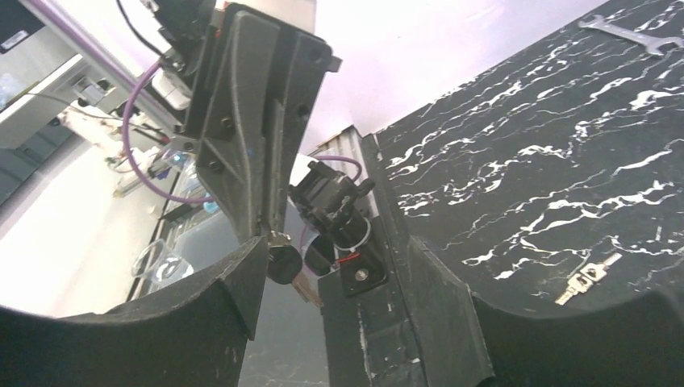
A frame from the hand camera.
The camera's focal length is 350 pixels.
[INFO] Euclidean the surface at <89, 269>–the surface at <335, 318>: 1536 mm
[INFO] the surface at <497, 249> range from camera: 427 mm
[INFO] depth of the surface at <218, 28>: 186 mm
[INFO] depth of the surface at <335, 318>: 486 mm
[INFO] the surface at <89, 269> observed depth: 1535 mm
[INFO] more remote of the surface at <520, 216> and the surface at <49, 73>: The surface at <49, 73>
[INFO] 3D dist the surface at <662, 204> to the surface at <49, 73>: 1082 mm
